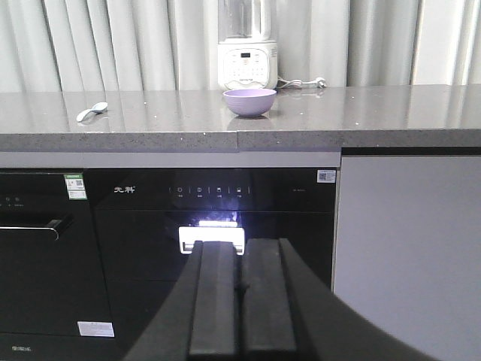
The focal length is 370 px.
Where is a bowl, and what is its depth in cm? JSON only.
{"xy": [249, 103], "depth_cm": 89.4}
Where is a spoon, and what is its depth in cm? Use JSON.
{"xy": [99, 108], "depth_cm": 104.5}
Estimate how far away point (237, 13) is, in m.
1.254
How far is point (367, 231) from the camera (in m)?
0.877
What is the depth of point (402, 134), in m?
0.793
